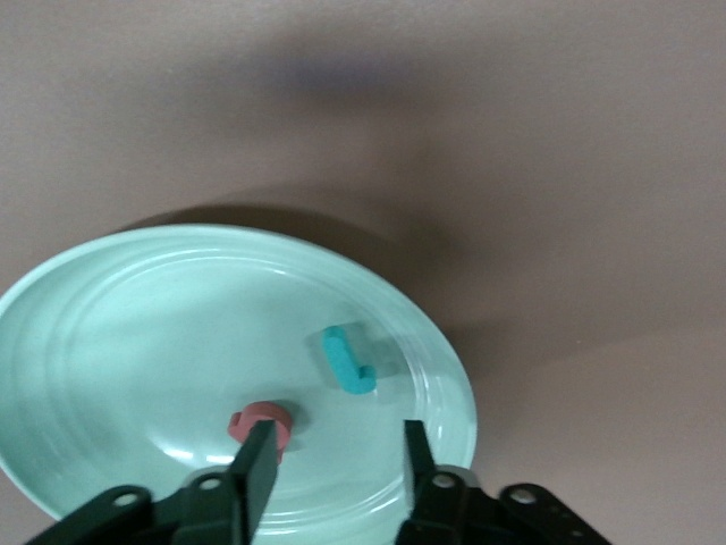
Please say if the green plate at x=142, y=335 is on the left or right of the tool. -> left
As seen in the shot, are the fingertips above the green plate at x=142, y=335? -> no
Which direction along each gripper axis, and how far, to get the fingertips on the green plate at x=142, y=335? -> 3.2 inches left; 1.5 inches up; 0.6 inches forward
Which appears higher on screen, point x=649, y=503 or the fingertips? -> the fingertips
